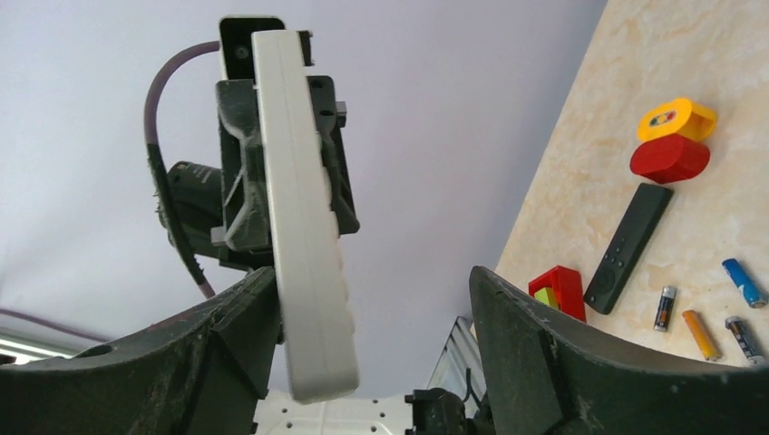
Query: How much further along its pointing direction must the tool tip go to reach the level of the tiny blue battery at pixel (x=748, y=285)? A rough figure will do.
Result: ~7 cm
Query: Check the distance from my fingertips to the long white plastic remote control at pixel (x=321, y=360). A rough figure will do.
Result: ~5 cm
Query: Measured only along the gripper's pointing direction, how far away from the fingertips is the slim black remote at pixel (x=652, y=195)? A rough figure will do.
Result: ~21 cm
Query: what's the side-to-side gap from the fingers to the dark grey battery at pixel (x=668, y=290)
A rough figure will do.
Result: 27 cm right
